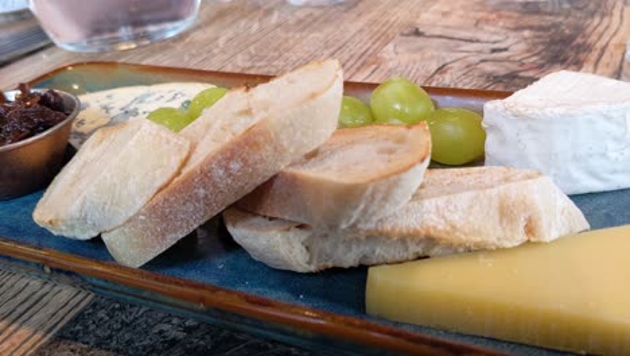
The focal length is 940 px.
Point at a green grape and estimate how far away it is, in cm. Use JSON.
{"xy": [400, 103], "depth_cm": 35.3}
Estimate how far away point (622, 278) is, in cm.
27.4
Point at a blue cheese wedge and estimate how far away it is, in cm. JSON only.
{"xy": [128, 105], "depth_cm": 42.0}
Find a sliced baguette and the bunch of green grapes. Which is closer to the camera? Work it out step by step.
Sliced baguette: pixel (423, 221), depth ~ 28.8 cm
Bunch of green grapes: pixel (416, 108), depth ~ 35.6 cm
Compare the depths: 28.8 < 35.6
Closer: sliced baguette
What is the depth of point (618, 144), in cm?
32.0
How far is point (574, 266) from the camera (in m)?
0.279
